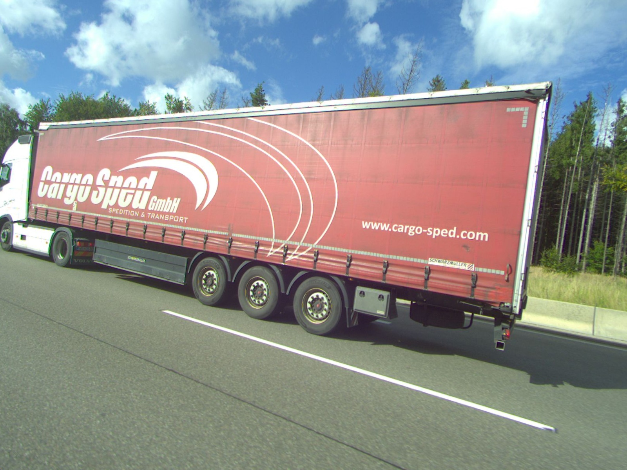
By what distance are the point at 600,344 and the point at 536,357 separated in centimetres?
406

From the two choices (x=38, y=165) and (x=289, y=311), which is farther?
(x=38, y=165)

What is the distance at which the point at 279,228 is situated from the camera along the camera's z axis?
7.12 meters

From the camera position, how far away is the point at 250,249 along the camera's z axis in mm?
7421

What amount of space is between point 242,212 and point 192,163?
1.84m

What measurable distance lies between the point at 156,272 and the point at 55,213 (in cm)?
480

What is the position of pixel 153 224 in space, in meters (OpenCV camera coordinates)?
(-3.78, -0.23, 9.05)

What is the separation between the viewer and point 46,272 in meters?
9.52

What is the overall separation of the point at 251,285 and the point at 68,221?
6682 mm

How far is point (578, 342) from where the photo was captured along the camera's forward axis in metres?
9.67

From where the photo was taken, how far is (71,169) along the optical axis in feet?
35.6

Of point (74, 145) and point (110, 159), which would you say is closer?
point (110, 159)

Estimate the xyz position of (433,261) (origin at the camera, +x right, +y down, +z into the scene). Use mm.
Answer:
(1754, 384, 5697)

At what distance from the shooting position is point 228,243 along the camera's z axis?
7.68 meters

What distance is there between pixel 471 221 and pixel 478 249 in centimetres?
40

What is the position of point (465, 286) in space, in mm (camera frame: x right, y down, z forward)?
(2131, 704, 5446)

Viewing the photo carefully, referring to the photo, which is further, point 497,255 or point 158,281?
point 158,281

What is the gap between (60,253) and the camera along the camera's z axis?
10.9 m

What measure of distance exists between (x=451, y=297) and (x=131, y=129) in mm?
8339

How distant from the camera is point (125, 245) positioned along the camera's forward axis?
381 inches

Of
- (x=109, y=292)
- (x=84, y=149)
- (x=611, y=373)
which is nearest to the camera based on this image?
(x=611, y=373)

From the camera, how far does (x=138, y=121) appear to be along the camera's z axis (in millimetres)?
9479

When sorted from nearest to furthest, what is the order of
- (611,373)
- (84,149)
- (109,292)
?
(611,373)
(109,292)
(84,149)
